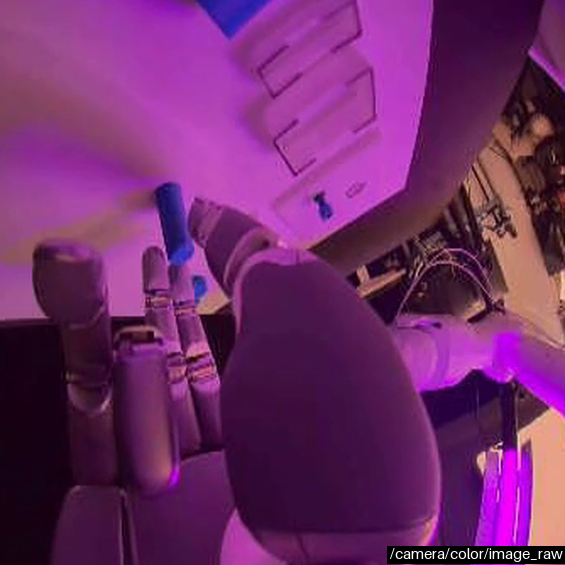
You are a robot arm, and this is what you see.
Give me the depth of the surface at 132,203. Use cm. 12.2 centimetres
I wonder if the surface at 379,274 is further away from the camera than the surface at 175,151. Yes
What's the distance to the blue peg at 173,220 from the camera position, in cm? 11.5 centimetres
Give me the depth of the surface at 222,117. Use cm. 11.6 centimetres
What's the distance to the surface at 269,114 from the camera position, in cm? 12.7 centimetres
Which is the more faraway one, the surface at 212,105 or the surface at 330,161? The surface at 330,161
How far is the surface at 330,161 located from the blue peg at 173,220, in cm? 14.1 centimetres
